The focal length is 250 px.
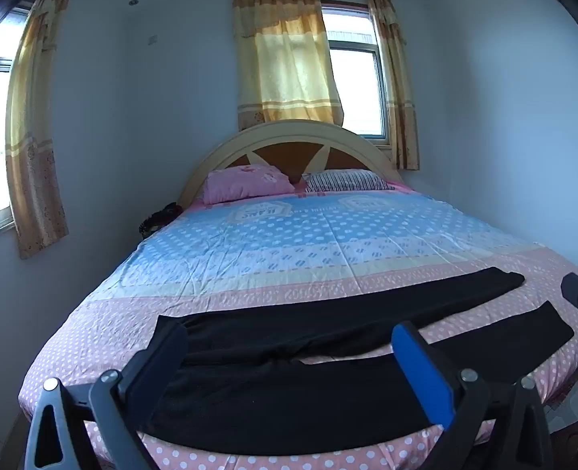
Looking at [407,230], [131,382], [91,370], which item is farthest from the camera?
[407,230]

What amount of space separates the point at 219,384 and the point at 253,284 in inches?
11.73

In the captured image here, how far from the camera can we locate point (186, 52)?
5.163 ft

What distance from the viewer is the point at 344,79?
1.848 metres

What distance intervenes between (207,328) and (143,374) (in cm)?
39.2

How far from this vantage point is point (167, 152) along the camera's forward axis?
1860 mm

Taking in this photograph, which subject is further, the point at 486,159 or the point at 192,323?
the point at 486,159

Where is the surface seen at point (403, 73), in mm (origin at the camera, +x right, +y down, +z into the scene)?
(998, -1444, 1650)

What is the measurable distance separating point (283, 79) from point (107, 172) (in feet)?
5.247

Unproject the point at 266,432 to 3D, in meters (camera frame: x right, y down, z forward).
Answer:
(-0.027, 0.235, 0.224)

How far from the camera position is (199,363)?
0.334 meters

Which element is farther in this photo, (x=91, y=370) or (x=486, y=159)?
(x=486, y=159)

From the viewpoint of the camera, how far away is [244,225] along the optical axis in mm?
1061

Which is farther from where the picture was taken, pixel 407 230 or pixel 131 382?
pixel 407 230

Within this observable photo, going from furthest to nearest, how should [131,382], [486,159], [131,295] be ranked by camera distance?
[486,159], [131,295], [131,382]

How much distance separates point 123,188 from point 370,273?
2.080 m

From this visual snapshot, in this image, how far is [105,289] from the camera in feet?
1.930

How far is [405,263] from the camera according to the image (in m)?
0.612

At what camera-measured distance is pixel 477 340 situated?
294mm

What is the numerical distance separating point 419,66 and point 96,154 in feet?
9.389

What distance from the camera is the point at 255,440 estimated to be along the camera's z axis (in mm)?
213

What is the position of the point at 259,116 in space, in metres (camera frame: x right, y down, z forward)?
(-0.238, -0.961, 1.824)

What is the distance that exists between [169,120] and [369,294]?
81.90 inches
